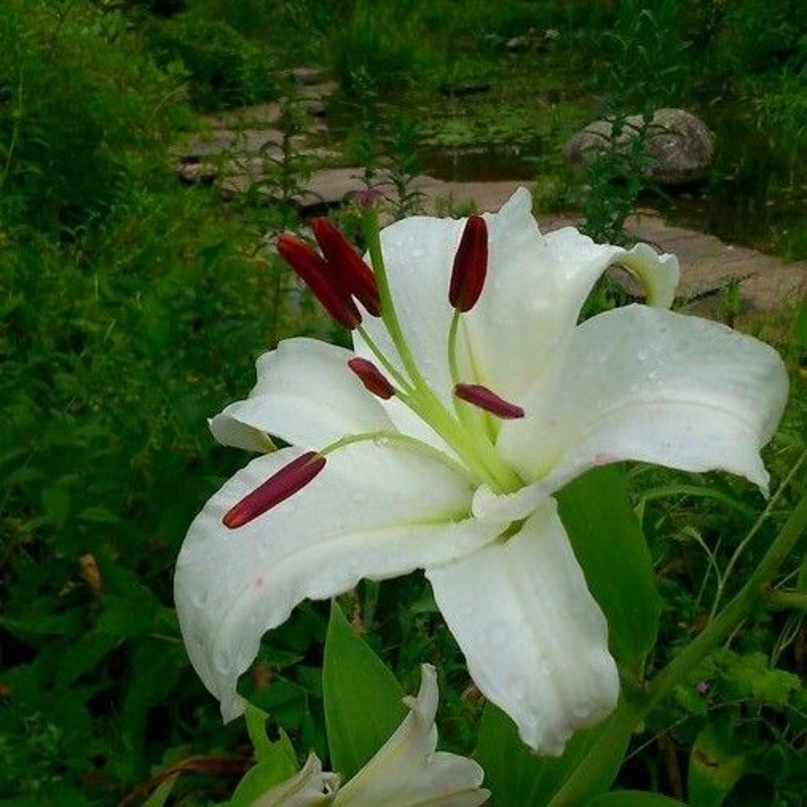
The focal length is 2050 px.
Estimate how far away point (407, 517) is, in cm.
60.5
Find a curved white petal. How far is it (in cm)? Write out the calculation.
Location: (311, 549)
Endpoints: (181, 619), (458, 476)
Size in pixels = √((458 - 181)² + (619 - 476)²) = 312 px
Physical size ≈ 8.9 cm
Depth = focal length × physical size / size in pixels = 2050 × 8.9 / 312 = 58.5 cm
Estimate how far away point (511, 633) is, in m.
0.543
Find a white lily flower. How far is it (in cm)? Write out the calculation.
Location: (468, 456)
Endpoints: (181, 624), (712, 322)
Size in pixels = √((712 - 181)² + (624 - 322)²) = 611 px
Physical size ≈ 17.6 cm
Depth = focal length × physical size / size in pixels = 2050 × 17.6 / 611 = 59.1 cm
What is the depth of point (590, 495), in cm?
58.8
